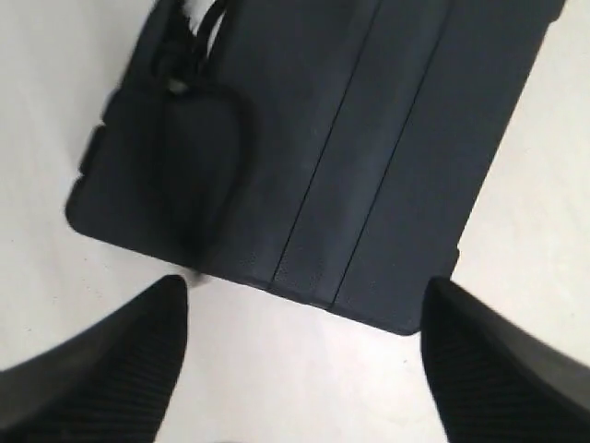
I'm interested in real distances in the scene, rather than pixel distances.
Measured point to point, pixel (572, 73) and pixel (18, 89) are 37.9 centimetres apart.
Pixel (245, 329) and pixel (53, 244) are 13.8 centimetres apart.
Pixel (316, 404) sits 33.4 centimetres from the camera.
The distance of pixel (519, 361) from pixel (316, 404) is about 28.5 centimetres.
